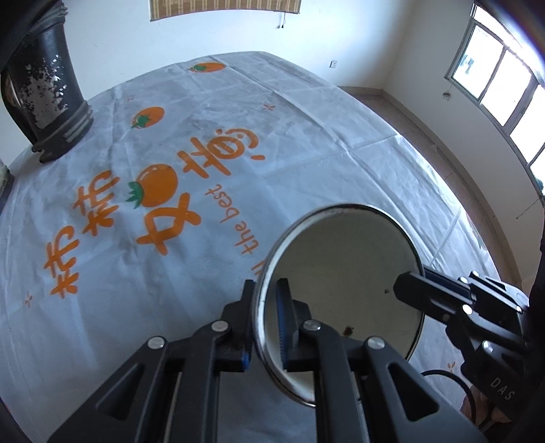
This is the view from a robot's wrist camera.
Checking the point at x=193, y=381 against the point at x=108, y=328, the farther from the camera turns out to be the point at x=108, y=328.
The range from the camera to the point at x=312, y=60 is 152 centimetres.
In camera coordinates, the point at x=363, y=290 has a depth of 12 centimetres.
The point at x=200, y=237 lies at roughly 16 centimetres from the camera.
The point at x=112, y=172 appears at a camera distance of 18 centimetres.
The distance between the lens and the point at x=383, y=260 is 11 centimetres.
